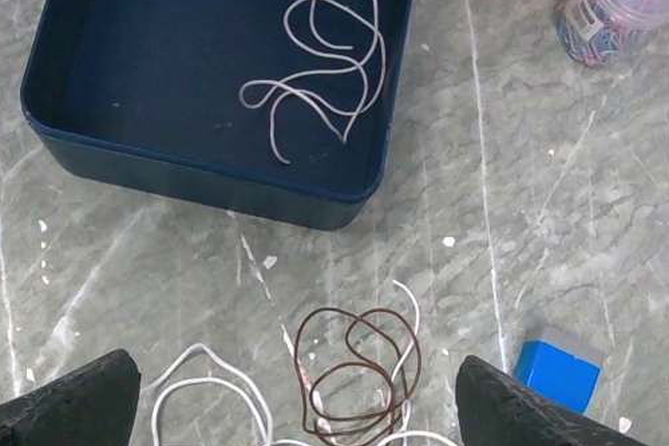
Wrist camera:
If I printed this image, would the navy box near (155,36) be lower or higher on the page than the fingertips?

higher

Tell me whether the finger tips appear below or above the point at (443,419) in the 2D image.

above

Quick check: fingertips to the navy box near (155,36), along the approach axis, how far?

25.9 cm

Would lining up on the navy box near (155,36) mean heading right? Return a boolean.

false

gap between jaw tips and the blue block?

24.1 cm

